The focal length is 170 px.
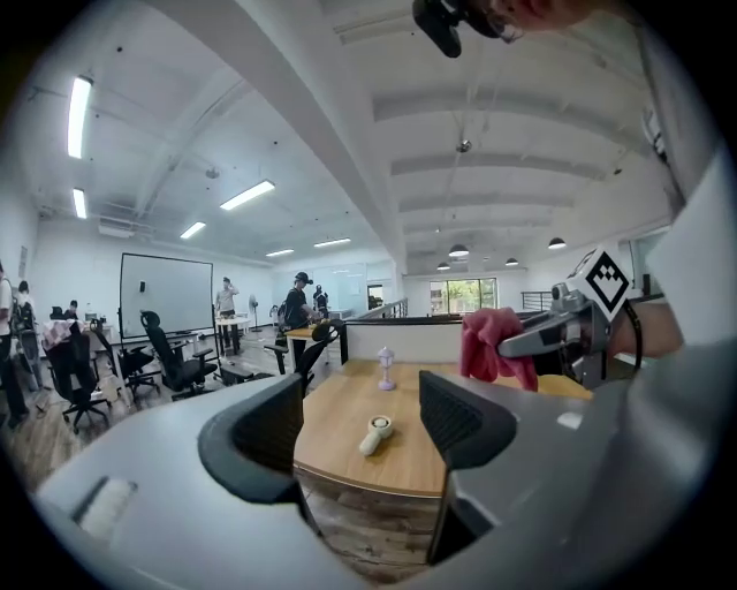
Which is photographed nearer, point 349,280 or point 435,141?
point 435,141

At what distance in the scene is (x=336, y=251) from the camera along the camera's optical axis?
6.274m

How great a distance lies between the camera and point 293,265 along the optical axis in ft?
21.541

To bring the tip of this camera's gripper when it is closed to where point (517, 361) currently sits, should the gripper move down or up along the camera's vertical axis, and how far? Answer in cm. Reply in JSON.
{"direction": "down", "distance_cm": 2.8}

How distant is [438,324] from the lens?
1.007 meters

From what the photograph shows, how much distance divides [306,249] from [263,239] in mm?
1717

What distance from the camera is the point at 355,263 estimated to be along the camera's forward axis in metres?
6.104

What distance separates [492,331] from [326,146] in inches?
52.66

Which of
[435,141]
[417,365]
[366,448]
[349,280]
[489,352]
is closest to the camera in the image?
[489,352]

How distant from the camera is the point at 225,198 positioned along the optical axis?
318.5cm

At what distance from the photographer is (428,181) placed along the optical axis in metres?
3.507

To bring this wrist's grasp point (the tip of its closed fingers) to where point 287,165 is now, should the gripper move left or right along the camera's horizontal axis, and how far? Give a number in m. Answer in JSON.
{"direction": "left", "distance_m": 1.472}

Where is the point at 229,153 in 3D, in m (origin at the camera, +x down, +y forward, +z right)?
(-2.386, 2.025, -2.307)

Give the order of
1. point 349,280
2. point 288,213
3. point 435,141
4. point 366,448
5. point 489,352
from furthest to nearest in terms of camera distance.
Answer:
point 349,280 > point 288,213 > point 435,141 > point 366,448 > point 489,352

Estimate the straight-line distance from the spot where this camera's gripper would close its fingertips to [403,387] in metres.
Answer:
0.758

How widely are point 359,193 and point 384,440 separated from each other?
1.814 meters

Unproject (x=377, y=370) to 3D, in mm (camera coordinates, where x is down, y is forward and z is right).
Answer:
(447, 957, 70)

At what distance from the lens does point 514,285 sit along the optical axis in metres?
5.741

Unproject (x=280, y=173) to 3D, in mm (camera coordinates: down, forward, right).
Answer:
(-2397, 2869, -1686)

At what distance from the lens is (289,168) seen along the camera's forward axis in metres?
2.791

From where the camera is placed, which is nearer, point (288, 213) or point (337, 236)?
point (288, 213)

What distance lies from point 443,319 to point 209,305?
2783 millimetres

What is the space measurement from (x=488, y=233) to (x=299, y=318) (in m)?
7.186

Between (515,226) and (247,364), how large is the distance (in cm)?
860.7

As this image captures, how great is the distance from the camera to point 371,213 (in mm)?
2018

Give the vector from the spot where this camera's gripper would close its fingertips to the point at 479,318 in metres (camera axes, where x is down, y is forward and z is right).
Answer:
(-0.023, 0.078, 0.131)

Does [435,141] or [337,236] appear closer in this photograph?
[435,141]
